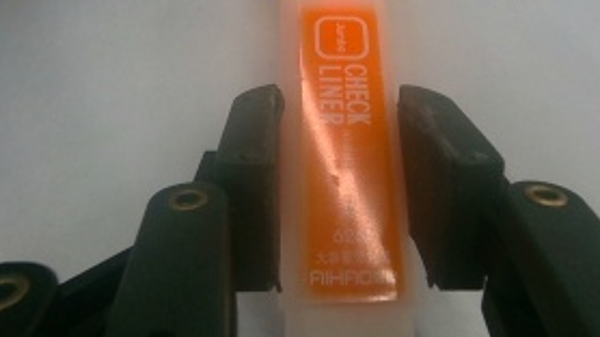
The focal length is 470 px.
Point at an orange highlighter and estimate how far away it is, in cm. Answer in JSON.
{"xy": [346, 307], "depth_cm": 7.6}
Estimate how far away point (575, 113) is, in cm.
13.2
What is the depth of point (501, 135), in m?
0.128
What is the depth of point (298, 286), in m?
0.077
